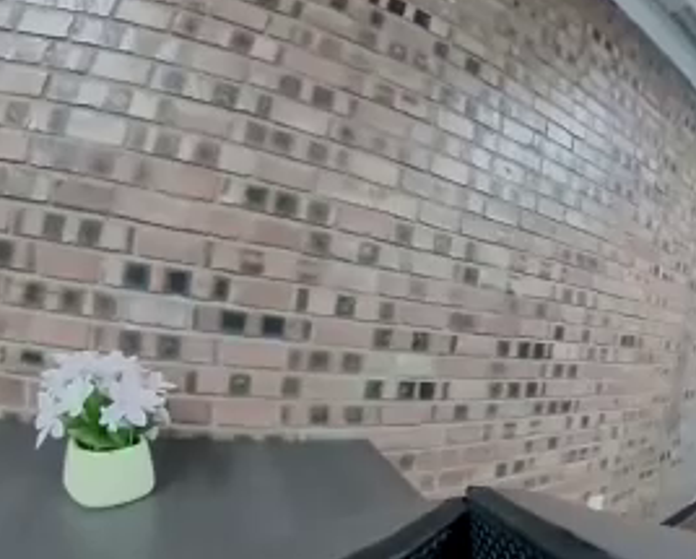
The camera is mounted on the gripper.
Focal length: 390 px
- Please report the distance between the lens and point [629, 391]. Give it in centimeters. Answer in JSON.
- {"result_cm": 117.4}
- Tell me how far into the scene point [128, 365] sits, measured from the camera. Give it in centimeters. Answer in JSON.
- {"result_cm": 50.9}
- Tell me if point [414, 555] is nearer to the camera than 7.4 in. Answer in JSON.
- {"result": true}
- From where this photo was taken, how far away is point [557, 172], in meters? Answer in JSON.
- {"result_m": 1.005}
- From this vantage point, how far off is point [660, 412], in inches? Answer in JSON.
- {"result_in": 50.0}
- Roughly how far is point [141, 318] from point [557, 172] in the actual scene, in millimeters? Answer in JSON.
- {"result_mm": 1080}
